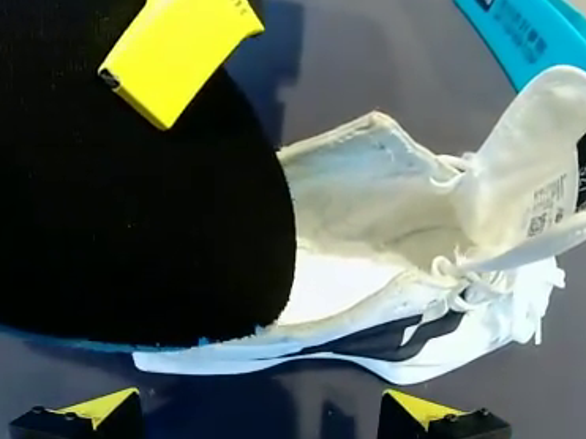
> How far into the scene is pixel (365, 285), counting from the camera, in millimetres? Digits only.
192
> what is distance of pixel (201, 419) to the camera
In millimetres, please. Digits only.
156
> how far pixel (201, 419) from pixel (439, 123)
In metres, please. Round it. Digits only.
0.31
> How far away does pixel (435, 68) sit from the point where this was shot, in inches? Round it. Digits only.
13
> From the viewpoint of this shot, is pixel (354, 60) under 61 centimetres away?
Yep
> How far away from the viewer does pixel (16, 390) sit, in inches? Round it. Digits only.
5
